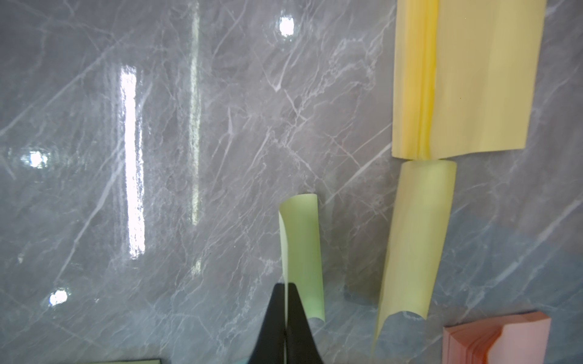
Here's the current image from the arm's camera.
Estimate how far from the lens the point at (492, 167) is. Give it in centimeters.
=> 13.1 centimeters, roughly.
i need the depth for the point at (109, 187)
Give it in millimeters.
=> Its depth is about 116 millimeters.
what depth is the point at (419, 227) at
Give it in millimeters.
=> Somewhere near 125 millimeters.
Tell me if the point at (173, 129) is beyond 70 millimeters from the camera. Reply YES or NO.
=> YES
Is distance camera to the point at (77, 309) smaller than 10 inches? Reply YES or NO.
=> YES
